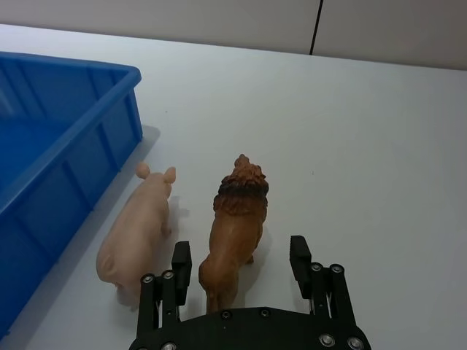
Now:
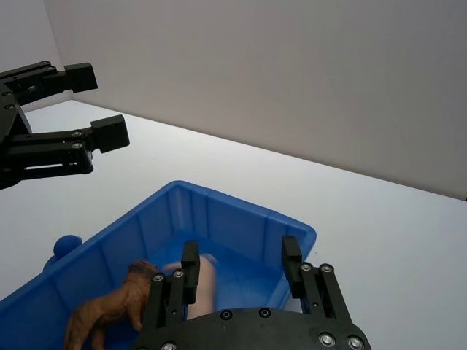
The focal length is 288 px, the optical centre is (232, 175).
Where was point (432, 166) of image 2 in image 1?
[276, 24]
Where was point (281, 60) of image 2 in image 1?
out of view
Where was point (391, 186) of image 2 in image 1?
[244, 51]
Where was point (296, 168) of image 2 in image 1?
[152, 48]
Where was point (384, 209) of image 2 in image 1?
[235, 69]
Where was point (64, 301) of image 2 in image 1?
out of view
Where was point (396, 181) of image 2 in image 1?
[250, 47]
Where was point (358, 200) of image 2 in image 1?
[212, 65]
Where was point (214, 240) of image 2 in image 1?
[54, 118]
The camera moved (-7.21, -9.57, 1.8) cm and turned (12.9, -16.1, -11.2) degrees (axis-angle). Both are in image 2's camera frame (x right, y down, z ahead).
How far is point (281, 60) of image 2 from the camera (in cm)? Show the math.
Match in image 1: out of view, so can't triangulate
Depth ≈ 48.8 cm
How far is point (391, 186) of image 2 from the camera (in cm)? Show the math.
Match in image 1: (244, 51)
Lens distortion: small
With the camera's turn undone = (244, 51) rotated by (-12.9, 16.1, 11.2) degrees = (342, 129)
Parallax in y = 129 - 186 = -57 px
Pixels from centre = 129 - 175 = -46 px
Depth = (focal length × move down - pixels from centre × move ahead) / parallax = (288 × (-9.57) - (-46) × 1.8) / (-57) = (-2756.16 - (-82.8)) / (-57) = -2673.36 / (-57) = 46.9 cm
